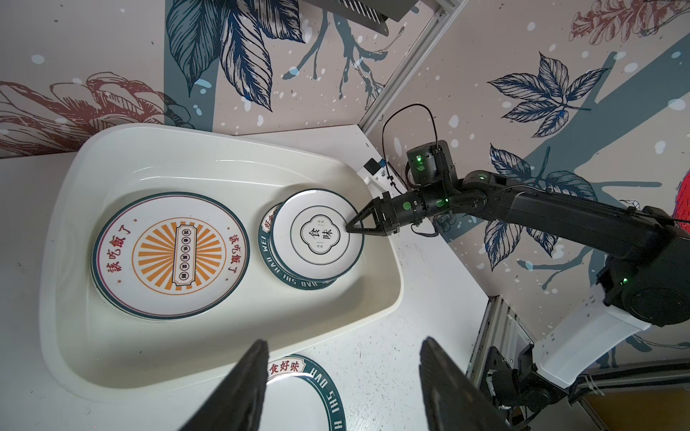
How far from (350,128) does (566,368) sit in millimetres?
770

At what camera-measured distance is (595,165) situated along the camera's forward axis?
567 mm

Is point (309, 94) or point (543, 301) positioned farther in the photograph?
point (543, 301)

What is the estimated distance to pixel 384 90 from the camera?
0.831 meters

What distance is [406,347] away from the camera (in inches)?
19.51

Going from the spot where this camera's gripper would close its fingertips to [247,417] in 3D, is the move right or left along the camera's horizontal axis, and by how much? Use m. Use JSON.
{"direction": "left", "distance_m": 0.029}

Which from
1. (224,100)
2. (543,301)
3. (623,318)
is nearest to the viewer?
(623,318)

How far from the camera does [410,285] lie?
0.602 meters

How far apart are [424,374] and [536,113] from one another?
0.743 meters

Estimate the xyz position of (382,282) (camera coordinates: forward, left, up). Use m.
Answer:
(0.485, -0.078, -0.135)

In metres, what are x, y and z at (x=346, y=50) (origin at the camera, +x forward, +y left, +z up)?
(0.589, -0.007, 0.361)

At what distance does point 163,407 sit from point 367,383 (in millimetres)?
291

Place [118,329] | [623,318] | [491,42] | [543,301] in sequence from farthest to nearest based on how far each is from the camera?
[543,301], [491,42], [623,318], [118,329]

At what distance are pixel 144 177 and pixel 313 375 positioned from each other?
1.260 feet

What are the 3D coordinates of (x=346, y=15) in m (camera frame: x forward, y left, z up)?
(0.321, -0.004, 0.240)

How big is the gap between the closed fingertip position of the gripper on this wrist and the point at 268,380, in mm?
311

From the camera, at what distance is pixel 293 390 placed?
34.7cm

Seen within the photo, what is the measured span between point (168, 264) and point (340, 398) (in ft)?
1.007

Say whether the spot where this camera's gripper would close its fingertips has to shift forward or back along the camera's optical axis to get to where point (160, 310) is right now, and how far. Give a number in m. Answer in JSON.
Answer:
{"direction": "forward", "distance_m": 0.203}

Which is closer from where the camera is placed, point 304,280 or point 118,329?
point 118,329

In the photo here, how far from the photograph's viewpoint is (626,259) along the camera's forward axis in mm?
324

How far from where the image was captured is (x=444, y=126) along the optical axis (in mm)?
756

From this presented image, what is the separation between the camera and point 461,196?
0.406m

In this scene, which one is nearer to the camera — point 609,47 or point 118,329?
point 118,329

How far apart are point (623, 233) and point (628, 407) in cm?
72.7

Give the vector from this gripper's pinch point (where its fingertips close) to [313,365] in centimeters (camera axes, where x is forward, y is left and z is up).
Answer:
(27.5, 4.4, -17.0)

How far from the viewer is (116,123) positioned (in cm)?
38.6
